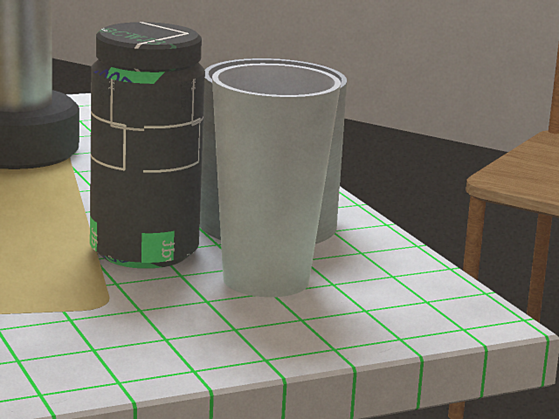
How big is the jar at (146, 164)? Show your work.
Actual span ≈ 13.6 cm
Opposite edges: (146, 268), (148, 22)
Span in the image = √((148 - 146)² + (268 - 22)²) = 246 px
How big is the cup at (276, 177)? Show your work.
Actual span ≈ 12.7 cm
Opposite edges: (276, 64), (276, 296)
Span in the image = 296 - 64 = 232 px
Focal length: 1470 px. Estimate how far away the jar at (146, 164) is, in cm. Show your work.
Distance from the camera = focal length · actual span / span in the image = 1470 · 13.6 / 246 = 81.3 cm
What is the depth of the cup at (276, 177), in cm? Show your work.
Distance from the camera = focal length · actual span / span in the image = 1470 · 12.7 / 232 = 80.5 cm
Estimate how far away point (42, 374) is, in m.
0.689
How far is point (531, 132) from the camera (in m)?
4.252
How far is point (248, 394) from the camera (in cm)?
69.1
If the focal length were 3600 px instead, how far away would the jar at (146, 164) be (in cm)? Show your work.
Distance from the camera = focal length · actual span / span in the image = 3600 · 13.6 / 246 = 199.0 cm
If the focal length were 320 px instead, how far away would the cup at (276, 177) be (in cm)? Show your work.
Distance from the camera = focal length · actual span / span in the image = 320 · 12.7 / 232 = 17.5 cm
